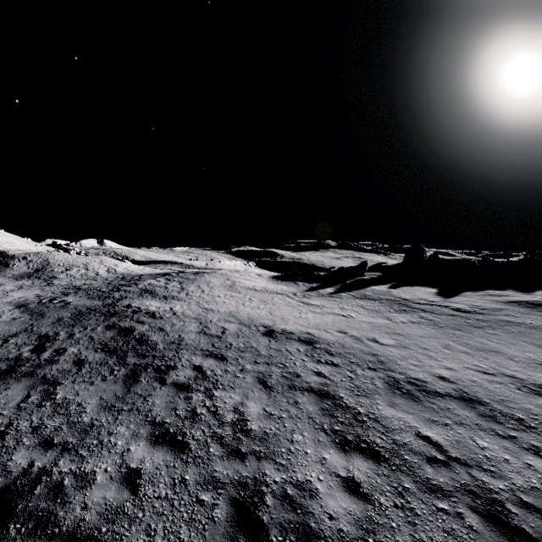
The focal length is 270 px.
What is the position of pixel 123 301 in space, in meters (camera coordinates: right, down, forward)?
(-9.29, 1.94, 17.03)

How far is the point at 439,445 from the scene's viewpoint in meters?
5.98

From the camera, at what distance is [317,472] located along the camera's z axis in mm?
5266

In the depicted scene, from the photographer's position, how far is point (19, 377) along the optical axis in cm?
831

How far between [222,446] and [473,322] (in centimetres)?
1720

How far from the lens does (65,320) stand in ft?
43.4

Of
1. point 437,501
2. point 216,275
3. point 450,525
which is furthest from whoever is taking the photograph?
point 216,275

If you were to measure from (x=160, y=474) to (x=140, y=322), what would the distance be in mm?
9387

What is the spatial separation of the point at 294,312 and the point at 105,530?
45.7 ft

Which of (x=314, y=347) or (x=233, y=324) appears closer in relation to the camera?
(x=314, y=347)

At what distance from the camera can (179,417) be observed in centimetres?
679

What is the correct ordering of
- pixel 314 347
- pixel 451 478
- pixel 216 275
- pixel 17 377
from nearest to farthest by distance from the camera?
pixel 451 478 → pixel 17 377 → pixel 314 347 → pixel 216 275

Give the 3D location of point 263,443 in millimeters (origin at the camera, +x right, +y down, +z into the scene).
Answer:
(-159, 3811, 5992)

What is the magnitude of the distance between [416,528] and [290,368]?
17.7ft

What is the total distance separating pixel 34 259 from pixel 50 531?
3830 cm

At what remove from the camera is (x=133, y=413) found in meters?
6.86

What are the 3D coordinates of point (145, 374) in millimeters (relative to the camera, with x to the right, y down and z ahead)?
(-4013, 3311, 8648)

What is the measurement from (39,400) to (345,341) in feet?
35.5

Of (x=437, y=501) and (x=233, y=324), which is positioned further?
(x=233, y=324)

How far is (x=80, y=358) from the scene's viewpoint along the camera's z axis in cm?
955

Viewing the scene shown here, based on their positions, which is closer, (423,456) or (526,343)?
(423,456)

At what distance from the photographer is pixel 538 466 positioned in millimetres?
5445

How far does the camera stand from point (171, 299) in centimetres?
1839
